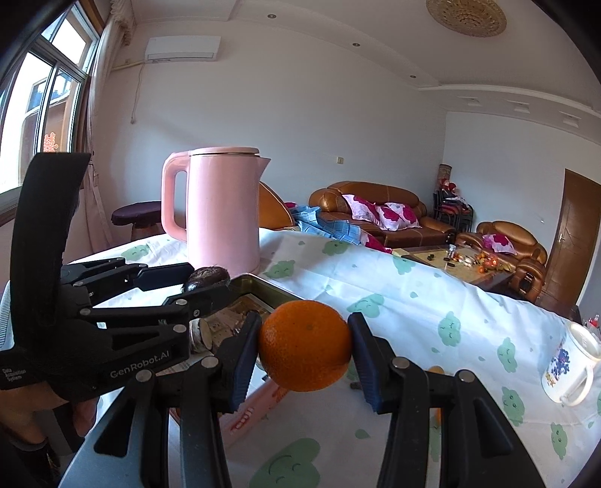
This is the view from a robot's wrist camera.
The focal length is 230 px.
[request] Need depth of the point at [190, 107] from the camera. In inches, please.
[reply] 69.3 in, roughly.
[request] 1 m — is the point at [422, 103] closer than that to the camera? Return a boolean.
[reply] false
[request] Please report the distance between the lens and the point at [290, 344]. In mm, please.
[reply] That's 94 mm.
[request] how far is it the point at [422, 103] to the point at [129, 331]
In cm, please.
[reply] Around 461.7 cm.
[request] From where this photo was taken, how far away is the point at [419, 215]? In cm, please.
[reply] Around 318.1 cm.
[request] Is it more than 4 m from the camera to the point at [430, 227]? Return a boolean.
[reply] false
